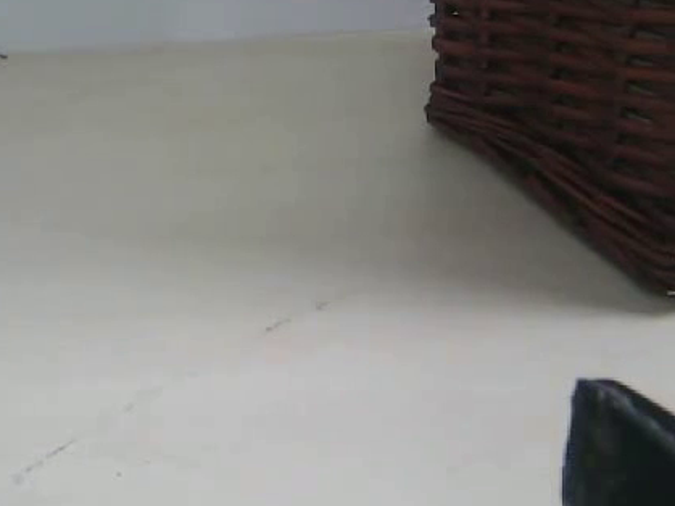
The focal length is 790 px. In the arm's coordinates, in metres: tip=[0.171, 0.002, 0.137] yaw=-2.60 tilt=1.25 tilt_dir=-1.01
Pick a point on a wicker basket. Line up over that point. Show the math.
Wicker basket: at (608, 4)
Spot straight below the gripper: below the image
Gap right in the image ≈ 0.157 m
Gap up in the image ≈ 0.287 m
Image right, in the arm's axes = (cos(yaw), sin(yaw)) = (cos(-2.60), sin(-2.60)) = (-0.857, -0.516)
Image up, in the arm's axes = (-sin(yaw), cos(yaw)) = (0.516, -0.857)
Move = gap right × image right + gap up × image up = 0.157 × (-0.857, -0.516) + 0.287 × (0.516, -0.857) = (0.014, -0.327) m
Goal = tip + move = (0.171, 0.002) + (0.014, -0.327) = (0.185, -0.325) m
Distance to move = √(0.014² + (-0.327)²) = 0.327 m
Lined up before moving (within 0.02 m)? 0.327 ≥ 0.02, so no
